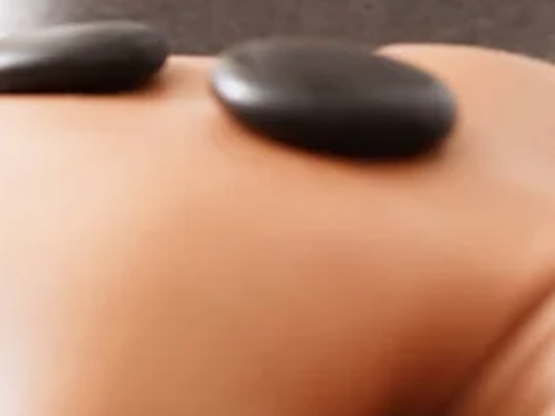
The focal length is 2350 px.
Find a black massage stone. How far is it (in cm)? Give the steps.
Position in the image: (333, 98)
Edge pixels: (211, 76), (452, 122)
Size in the image = sqrt((452 - 211)^2 + (122 - 76)^2) = 245 px
Physical size: about 7.7 cm
Distance from the camera = focal length * physical size / size in the image = 2350 * 7.7 / 245 = 73.9 cm
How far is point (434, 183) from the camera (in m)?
0.72
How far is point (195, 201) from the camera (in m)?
0.70
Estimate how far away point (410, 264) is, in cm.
70.2
